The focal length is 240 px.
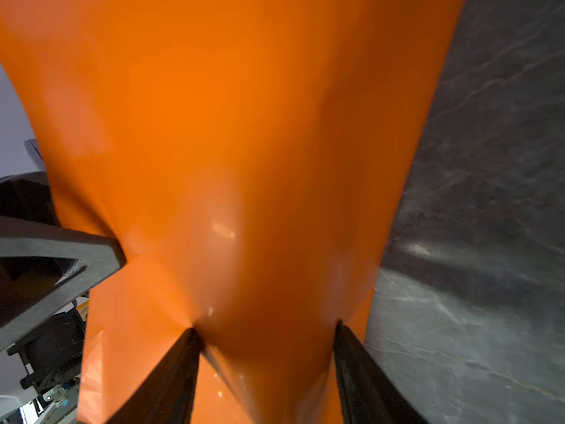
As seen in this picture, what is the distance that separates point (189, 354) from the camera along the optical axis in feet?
0.261

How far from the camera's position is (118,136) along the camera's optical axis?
0.070 meters

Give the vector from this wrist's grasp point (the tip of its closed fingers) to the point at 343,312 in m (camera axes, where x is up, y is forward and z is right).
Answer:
(0.009, 0.006, 0.033)

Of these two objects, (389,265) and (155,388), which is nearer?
(155,388)

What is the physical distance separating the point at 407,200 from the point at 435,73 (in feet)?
0.143

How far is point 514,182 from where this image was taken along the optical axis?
8.1 centimetres

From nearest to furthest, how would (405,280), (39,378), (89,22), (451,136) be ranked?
(89,22) < (451,136) < (405,280) < (39,378)

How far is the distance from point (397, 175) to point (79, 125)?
0.119m

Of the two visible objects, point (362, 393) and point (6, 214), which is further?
point (6, 214)

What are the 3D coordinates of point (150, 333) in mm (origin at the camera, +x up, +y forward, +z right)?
(-58, 120, -68)

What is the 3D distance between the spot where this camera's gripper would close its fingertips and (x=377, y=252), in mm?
60

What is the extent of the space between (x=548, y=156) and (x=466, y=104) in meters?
0.026

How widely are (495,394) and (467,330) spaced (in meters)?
0.030

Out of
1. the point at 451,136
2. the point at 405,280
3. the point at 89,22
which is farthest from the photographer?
the point at 405,280

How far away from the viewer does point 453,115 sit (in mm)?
83

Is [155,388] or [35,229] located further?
[35,229]

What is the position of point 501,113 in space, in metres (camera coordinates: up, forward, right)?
(0.029, 0.077, 0.067)

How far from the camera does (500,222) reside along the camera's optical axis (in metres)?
0.087

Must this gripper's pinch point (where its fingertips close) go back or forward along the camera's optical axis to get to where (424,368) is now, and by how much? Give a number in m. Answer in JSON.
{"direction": "forward", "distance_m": 0.029}

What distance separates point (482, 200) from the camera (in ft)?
0.288

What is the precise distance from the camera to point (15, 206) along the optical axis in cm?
12.4

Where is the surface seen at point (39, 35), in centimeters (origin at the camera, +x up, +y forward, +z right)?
(5.3, 6.8, -7.7)

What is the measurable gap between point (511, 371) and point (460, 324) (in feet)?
0.073

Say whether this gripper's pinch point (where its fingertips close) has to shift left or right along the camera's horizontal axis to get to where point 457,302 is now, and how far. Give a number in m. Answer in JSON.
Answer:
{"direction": "right", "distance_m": 0.080}

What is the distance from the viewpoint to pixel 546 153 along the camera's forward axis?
0.247 ft

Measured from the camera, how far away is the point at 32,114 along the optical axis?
0.306ft
